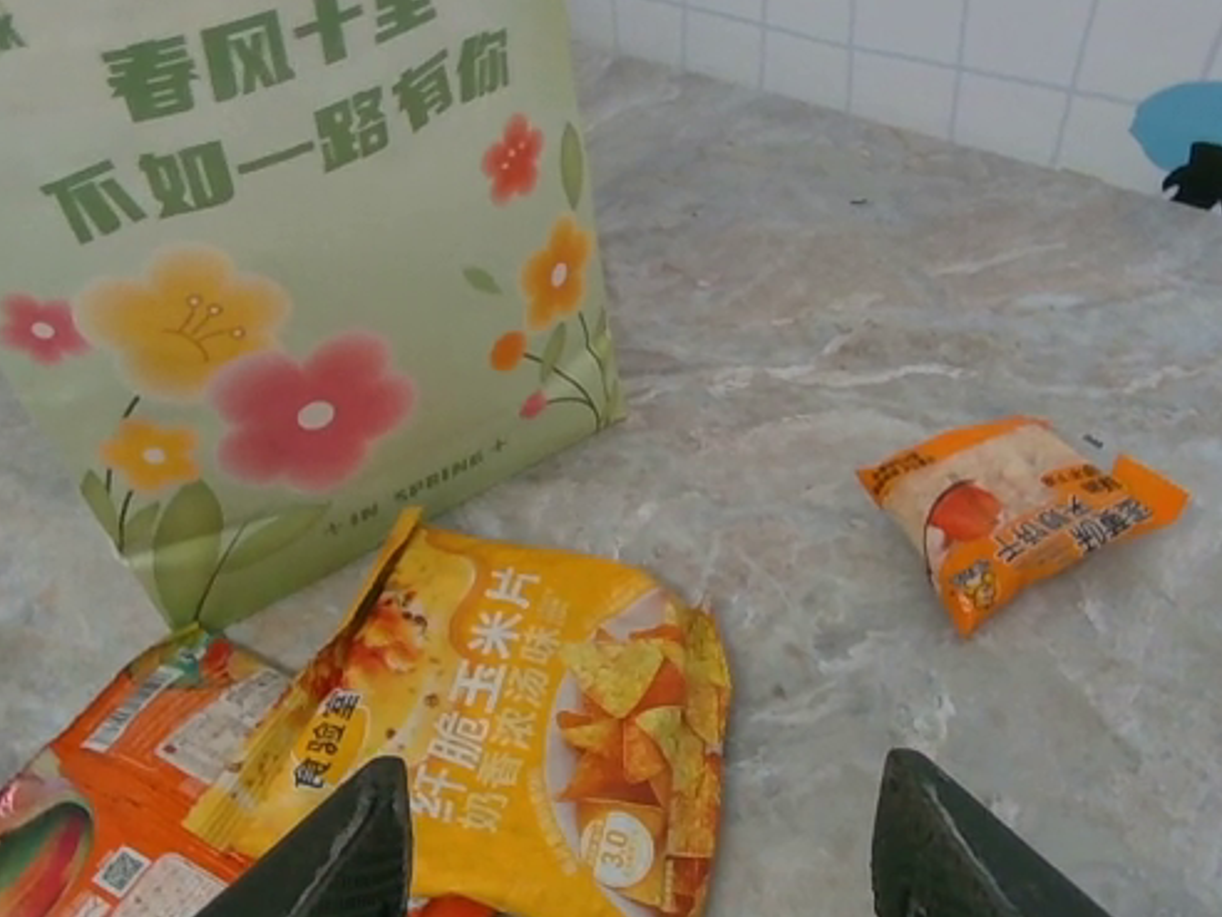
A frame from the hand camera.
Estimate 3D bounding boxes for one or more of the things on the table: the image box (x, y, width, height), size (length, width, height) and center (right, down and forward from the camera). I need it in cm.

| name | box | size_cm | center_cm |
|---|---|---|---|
| small orange snack packet | [857, 417, 333, 219] | [9.8, 6.7, 2.6] | [15.0, 1.9, 36.2] |

